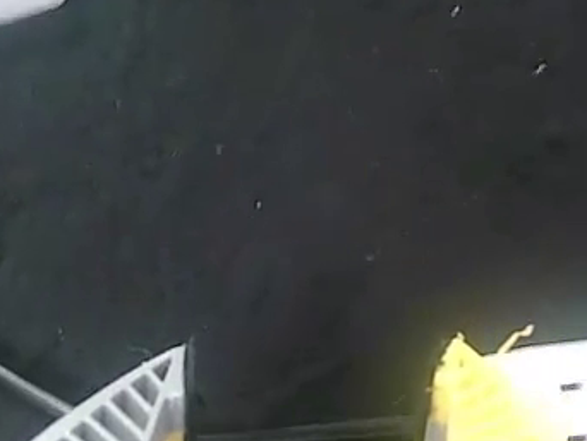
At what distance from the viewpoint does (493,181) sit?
0.21 m

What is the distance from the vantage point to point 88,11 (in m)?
0.20

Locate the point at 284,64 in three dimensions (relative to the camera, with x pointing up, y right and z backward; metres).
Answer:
(0.041, -0.003, -0.209)

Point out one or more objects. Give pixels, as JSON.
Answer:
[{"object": "thin black cable", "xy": [292, 434]}]

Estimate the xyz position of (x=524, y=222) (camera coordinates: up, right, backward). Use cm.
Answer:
(-0.1, 6.2, -21.1)

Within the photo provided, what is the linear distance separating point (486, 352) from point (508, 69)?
7.9 cm

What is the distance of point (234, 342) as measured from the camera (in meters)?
0.19

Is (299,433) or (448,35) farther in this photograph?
(448,35)

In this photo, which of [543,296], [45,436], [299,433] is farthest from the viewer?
[543,296]

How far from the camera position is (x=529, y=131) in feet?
0.71

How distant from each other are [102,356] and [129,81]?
0.07m

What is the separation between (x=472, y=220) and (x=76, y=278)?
0.10m

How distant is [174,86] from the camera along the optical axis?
0.663 ft

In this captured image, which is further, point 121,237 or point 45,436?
point 121,237

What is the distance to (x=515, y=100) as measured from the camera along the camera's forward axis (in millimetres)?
219

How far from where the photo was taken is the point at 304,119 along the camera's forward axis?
0.21 meters

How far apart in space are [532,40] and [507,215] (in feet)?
0.17

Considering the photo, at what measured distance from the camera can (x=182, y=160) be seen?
0.20 metres
